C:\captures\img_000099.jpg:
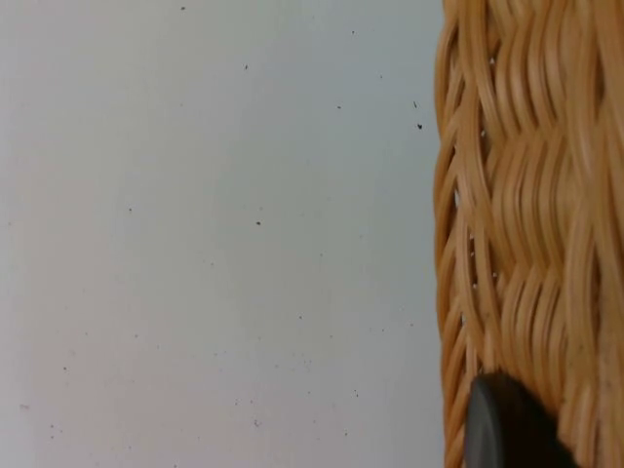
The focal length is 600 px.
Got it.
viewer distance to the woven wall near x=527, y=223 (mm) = 101
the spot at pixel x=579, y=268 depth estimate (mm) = 87
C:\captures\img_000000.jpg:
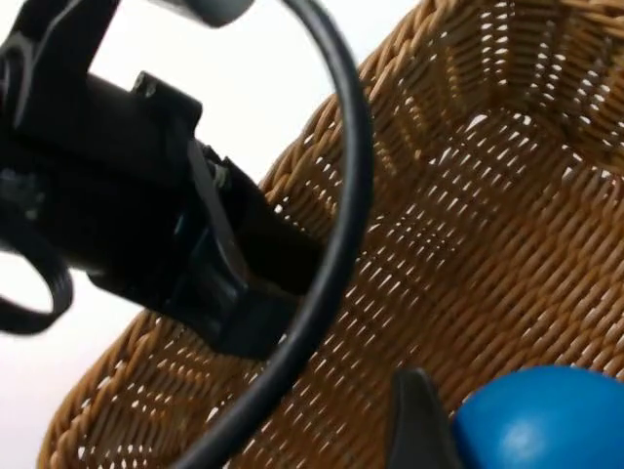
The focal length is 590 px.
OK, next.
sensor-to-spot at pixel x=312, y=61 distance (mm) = 461
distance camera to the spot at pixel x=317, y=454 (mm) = 313
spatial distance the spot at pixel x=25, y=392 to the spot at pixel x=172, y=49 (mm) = 286
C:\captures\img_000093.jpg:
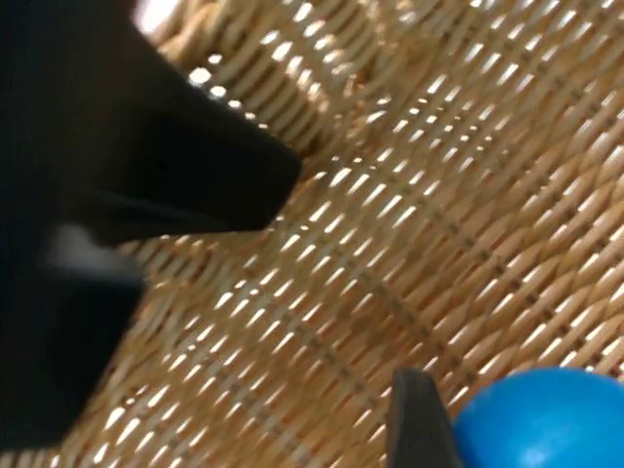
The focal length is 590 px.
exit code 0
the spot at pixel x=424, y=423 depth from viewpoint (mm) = 93
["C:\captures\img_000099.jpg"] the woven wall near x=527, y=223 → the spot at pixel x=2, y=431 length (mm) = 189
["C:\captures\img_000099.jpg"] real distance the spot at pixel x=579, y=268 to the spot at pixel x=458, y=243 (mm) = 37
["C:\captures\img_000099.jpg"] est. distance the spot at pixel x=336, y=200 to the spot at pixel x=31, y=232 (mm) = 122
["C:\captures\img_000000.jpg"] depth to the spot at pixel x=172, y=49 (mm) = 491
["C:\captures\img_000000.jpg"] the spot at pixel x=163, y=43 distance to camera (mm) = 495
